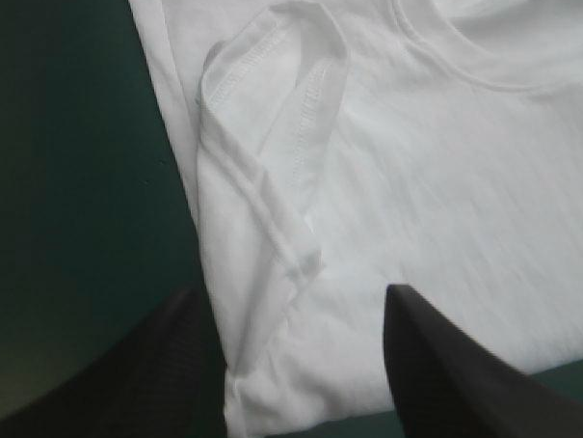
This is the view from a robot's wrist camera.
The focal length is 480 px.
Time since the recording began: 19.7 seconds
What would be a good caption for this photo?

A white T-shirt lies partly folded on a dark green surface beneath an open gripper.

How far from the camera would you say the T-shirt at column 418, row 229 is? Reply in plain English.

Its depth is about 0.275 m.

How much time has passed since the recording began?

19.7 seconds

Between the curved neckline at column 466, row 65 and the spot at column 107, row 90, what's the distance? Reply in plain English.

0.221 m or so.

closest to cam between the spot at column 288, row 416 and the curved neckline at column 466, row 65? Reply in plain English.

Going with the spot at column 288, row 416.

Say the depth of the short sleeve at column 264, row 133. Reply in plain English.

Depth: 0.274 m.

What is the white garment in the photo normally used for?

It is normally worn on the upper body as clothing.

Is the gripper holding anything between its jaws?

No, the dark jaws are open with nothing gripped between them.

